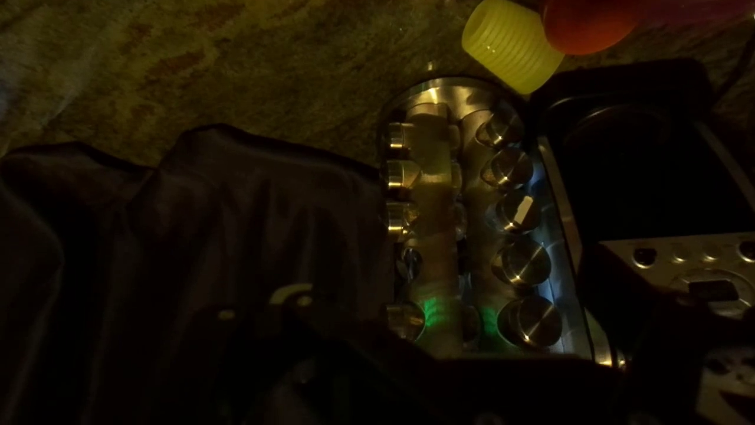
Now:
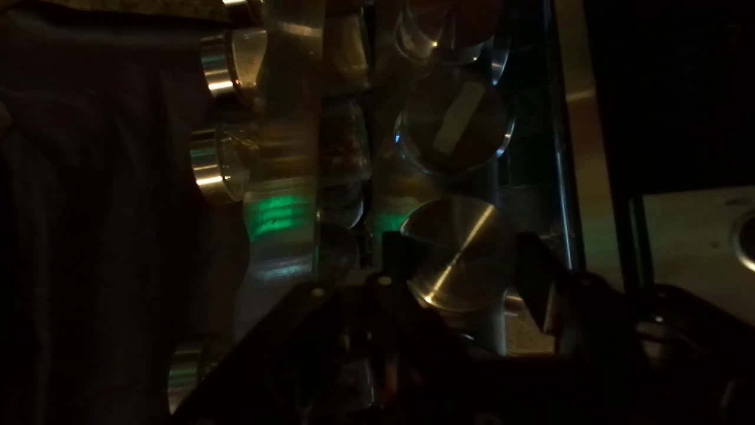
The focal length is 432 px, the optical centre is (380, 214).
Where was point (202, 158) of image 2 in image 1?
[394, 220]
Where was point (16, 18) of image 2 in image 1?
[214, 133]
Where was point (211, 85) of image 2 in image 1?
[391, 188]
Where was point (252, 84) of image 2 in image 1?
[412, 190]
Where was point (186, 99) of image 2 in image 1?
[289, 198]
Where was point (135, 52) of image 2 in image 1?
[273, 164]
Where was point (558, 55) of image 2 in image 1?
[554, 198]
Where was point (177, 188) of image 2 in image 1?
[265, 258]
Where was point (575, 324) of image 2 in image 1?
on the gripper
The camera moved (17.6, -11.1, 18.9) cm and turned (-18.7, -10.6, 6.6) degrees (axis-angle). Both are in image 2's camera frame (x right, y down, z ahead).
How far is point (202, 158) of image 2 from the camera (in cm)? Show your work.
Match in image 1: (394, 220)
Lens distortion: small
Corrected for the turn = (394, 220) rotated by (18.7, 10.6, -6.6) degrees = (471, 66)
Parallax in x = 471 - 202 = 269 px
Pixels from centre = 471 - 380 = 91 px
Depth = (focal length · move right - pixels from centre · move ahead) / parallax = (432 · 17.6 - 91 · 18.9) / 269 = (7603.2 - 1719.9) / 269 = 5883.3 / 269 = 21.9 cm
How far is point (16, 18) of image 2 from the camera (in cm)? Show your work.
Match in image 1: (214, 133)
Lens distortion: small
Corrected for the turn = (214, 133) rotated by (18.7, 10.6, -6.6) degrees = (271, -1)
Parallax in x = 271 - 16 = 255 px
Pixels from centre = 271 - 380 = -109 px
Depth = (focal length · move right - pixels from centre · move ahead) / parallax = (432 · 17.6 - (-109) · 18.9) / 255 = (7603.2 - (-2060.1)) / 255 = 9663.3 / 255 = 37.9 cm
